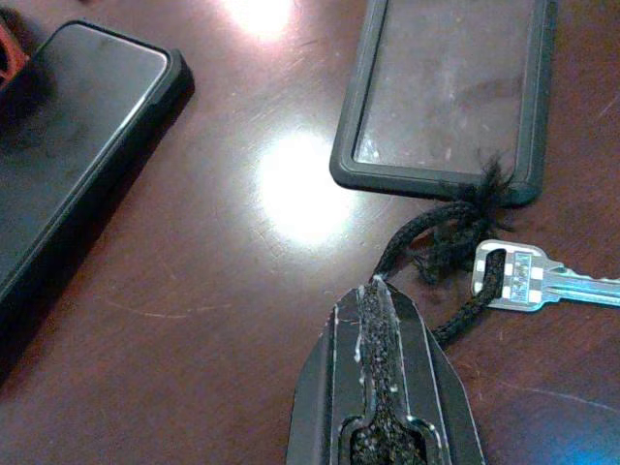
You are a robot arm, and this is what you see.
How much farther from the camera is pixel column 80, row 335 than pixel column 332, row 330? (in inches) 2.0 inches.
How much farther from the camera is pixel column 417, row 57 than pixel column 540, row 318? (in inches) 1.4 inches.
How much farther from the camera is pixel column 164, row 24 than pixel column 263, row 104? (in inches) 1.2 inches.
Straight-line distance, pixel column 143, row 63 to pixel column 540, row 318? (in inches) 6.7 inches.
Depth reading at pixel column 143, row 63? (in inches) 6.3 inches.
